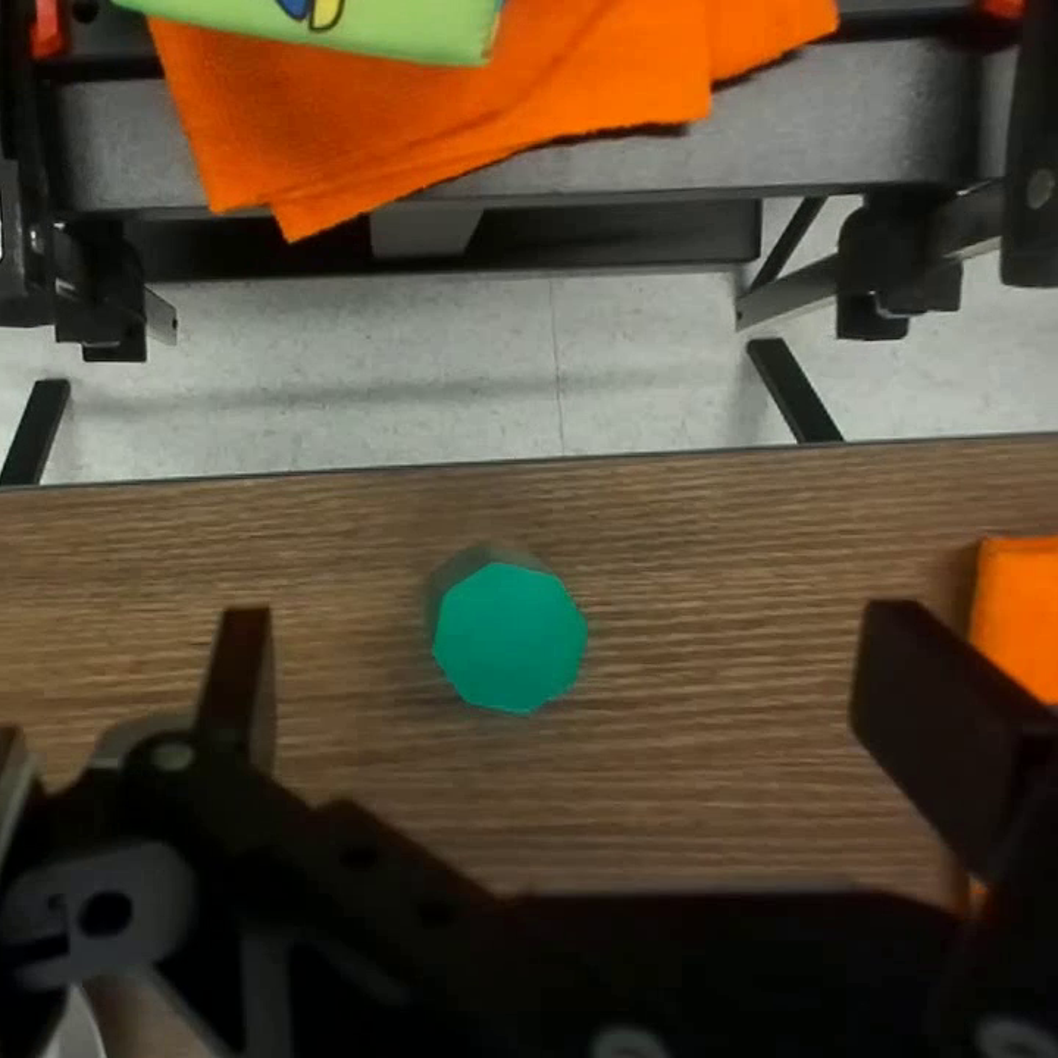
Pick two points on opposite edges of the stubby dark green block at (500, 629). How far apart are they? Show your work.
True size ≈ 3.9 cm
Opposite edges: (441, 667), (566, 589)
Size in the image = √((566 - 441)² + (667 - 589)²) = 147 px
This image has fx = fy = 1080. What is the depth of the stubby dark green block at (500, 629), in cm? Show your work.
Distance from the camera = focal length × true size / size in the image = 1080 × 3.9 / 147 = 28.7 cm
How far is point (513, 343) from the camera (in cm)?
100.1
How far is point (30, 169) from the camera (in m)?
0.27
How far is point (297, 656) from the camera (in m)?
0.33
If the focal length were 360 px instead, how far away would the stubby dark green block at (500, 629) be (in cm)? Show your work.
Distance from the camera = focal length × true size / size in the image = 360 × 3.9 / 147 = 9.6 cm
